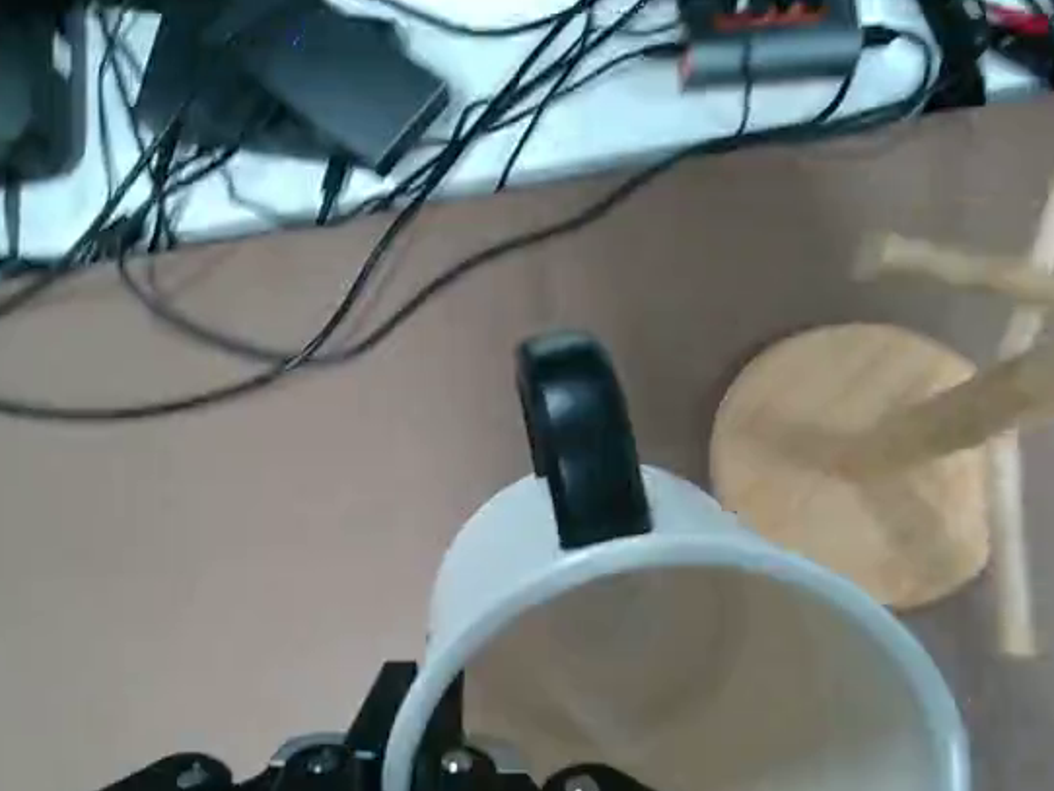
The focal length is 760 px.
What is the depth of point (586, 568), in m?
0.117
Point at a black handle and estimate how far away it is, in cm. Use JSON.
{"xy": [580, 430], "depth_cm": 12.2}
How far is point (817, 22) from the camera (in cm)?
40.0
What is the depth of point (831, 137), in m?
0.424
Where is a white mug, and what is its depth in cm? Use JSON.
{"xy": [623, 628], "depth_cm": 20.1}
